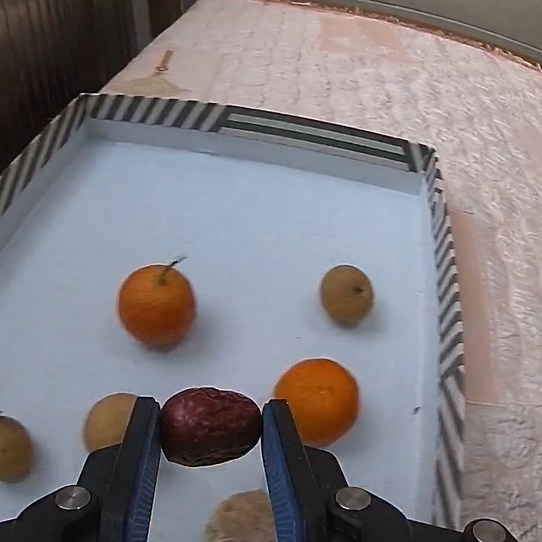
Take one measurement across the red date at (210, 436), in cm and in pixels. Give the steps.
Real size ≈ 2.1 cm
Endpoints: (210, 387), (210, 465)
Size in pixels = 465 - 387 = 78 px
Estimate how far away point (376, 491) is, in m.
0.15
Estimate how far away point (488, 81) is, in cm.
39.8
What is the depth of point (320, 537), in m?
0.07
